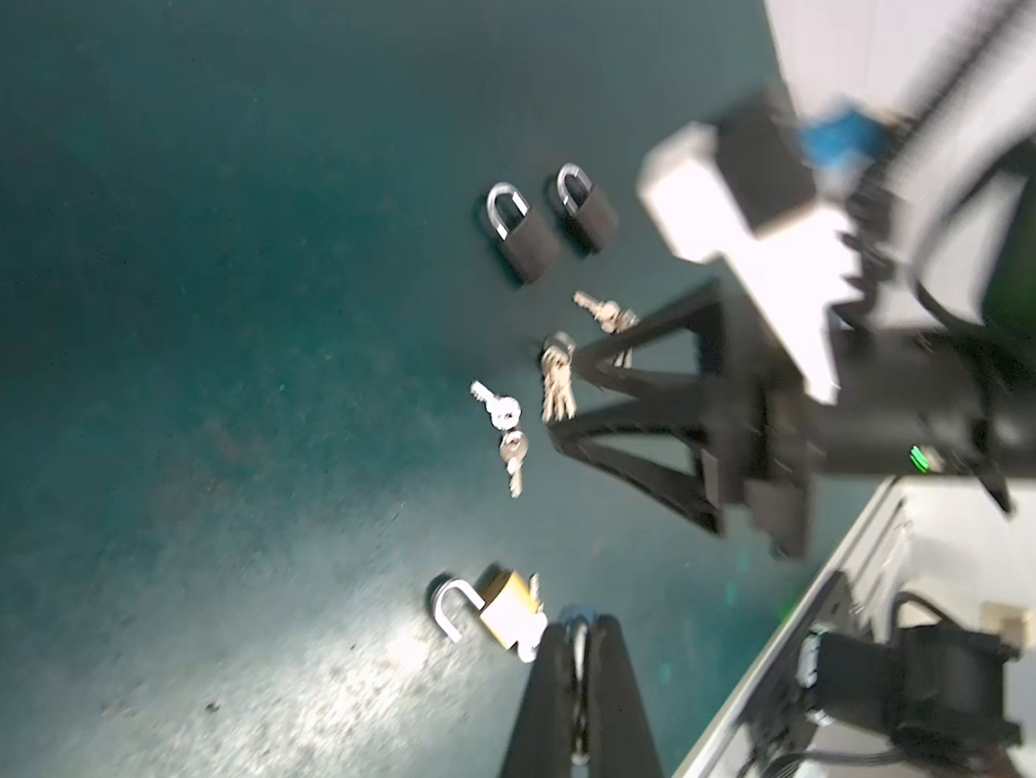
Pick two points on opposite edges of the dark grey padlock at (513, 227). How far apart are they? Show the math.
Actual span ~ 4.8 cm
Edge pixels: (487, 197), (547, 267)
Apparent span = sqrt((547 - 487)**2 + (267 - 197)**2) = 92 px
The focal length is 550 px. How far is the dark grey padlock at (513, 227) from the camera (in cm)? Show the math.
Distance from the camera = focal length * actual span / apparent span = 550 * 4.8 / 92 = 28.7 cm
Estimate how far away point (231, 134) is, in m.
0.221
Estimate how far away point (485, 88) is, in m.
0.316
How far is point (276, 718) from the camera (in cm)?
20.5
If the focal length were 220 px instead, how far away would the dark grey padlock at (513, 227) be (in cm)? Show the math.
Distance from the camera = focal length * actual span / apparent span = 220 * 4.8 / 92 = 11.5 cm
